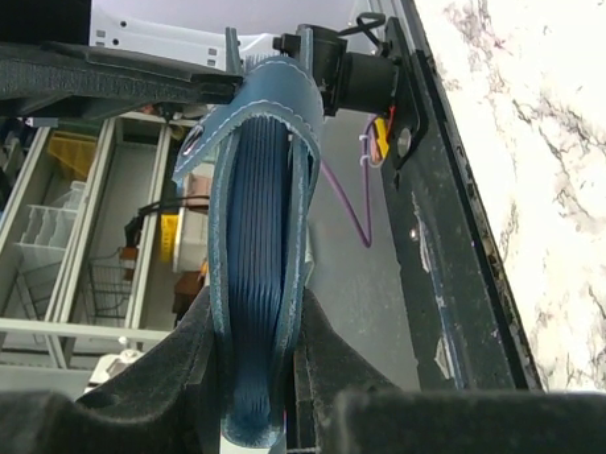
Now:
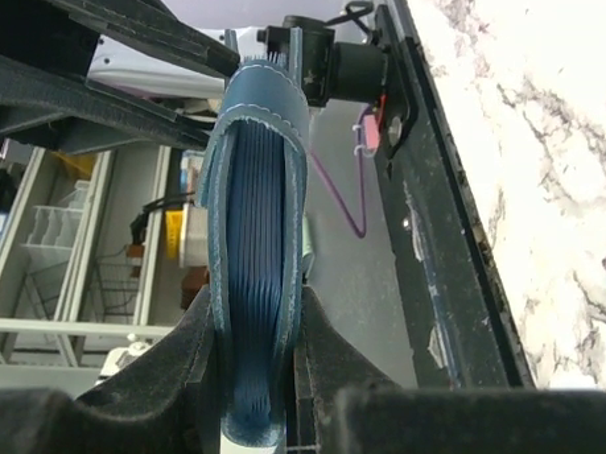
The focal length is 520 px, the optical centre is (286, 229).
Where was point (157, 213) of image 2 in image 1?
[153, 216]
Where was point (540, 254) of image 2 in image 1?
[554, 268]
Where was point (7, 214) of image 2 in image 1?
[0, 212]
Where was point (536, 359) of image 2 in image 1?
[548, 372]
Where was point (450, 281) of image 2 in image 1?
[458, 293]
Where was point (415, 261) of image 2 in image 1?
[422, 272]
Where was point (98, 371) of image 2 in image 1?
[88, 374]
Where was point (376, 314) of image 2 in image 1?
[379, 324]
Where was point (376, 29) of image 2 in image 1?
[387, 41]
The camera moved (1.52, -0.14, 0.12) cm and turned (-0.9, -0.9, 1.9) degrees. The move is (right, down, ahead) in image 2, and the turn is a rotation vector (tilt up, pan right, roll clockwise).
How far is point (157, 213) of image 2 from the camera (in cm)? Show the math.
Match in image 1: (153, 216)
Lens distortion: small
Without the rotation = (153, 216) rotated by (0.9, 0.9, -1.9) degrees = (161, 212)
Shift in x = 161 - 157 = 4 px, too small to triangulate
Depth by eye ≈ 251.2 cm
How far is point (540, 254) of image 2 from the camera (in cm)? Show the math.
Match in image 1: (554, 268)
Lens distortion: small
Without the rotation = (554, 268) rotated by (0.9, 0.9, -1.9) degrees = (565, 251)
Shift in x = 565 - 540 = 25 px
Pixels from centre = 565 - 286 = 279 px
Depth = (focal length · move right - pixels from centre · move ahead) / shift = (520 · 1.52 - 279 · 0.12) / 25 = (790.4 - 33.48) / 25 = 756.92 / 25 = 30.3 cm
